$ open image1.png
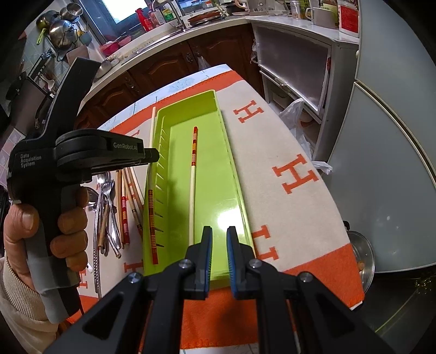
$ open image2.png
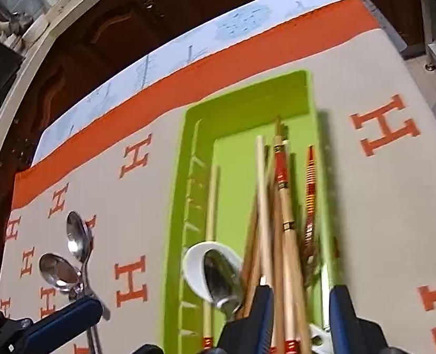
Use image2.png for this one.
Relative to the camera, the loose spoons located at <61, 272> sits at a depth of 33.4 centimetres.
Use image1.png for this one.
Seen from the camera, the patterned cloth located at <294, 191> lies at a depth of 19.4 centimetres.
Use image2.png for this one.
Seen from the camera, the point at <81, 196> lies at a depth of 41.6 centimetres.
